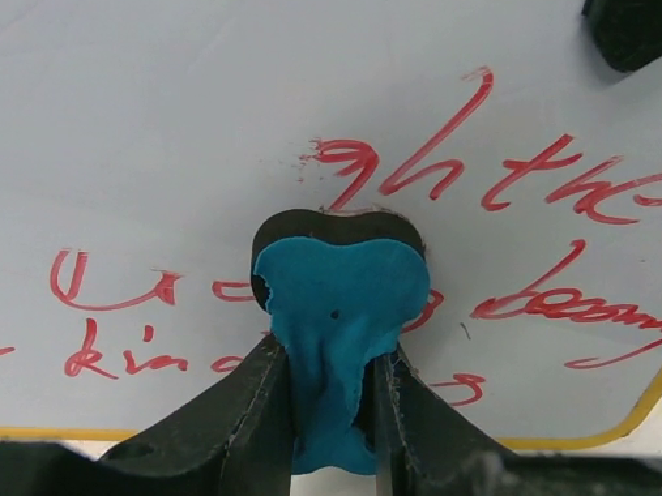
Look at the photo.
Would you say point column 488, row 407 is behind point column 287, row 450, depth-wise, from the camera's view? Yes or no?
Yes
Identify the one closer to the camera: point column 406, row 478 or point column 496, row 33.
point column 406, row 478
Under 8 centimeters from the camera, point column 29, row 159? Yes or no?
No
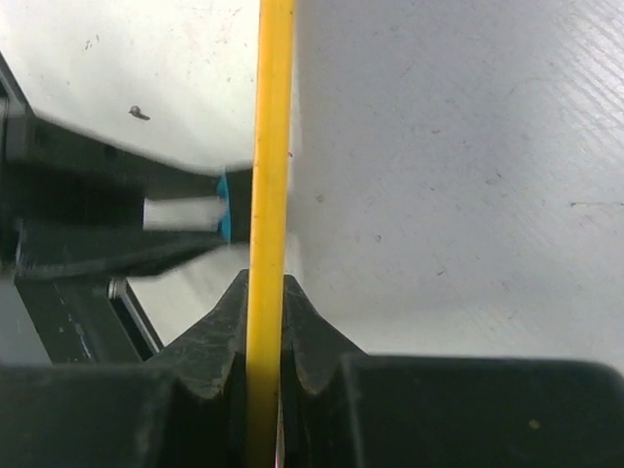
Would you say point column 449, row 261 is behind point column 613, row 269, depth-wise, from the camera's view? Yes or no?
Yes
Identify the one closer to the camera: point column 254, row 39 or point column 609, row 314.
point column 609, row 314
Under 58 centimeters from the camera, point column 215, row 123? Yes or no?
Yes
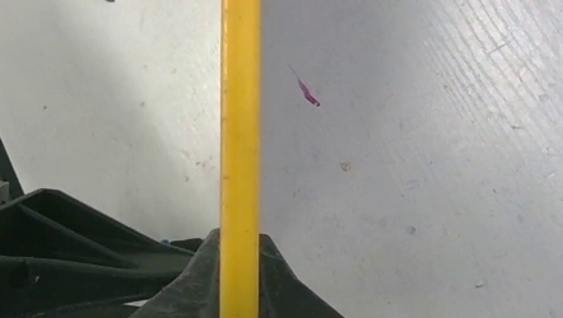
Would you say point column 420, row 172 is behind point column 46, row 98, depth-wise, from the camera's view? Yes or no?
No
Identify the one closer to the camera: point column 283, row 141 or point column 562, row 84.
point column 562, row 84
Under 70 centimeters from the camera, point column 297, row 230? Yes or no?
Yes
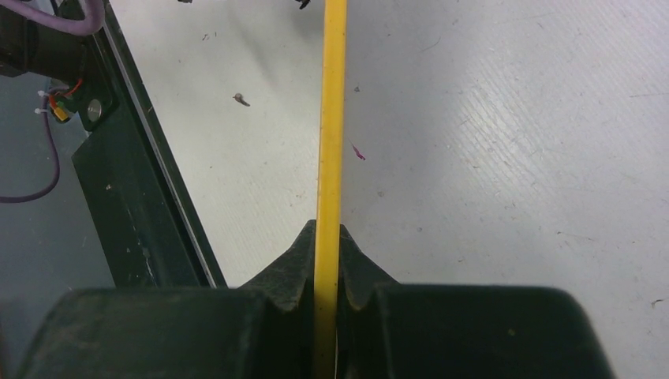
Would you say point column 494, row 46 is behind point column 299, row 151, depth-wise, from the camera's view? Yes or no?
No
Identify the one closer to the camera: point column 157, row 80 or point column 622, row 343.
point column 622, row 343
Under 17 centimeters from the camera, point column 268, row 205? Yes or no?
No
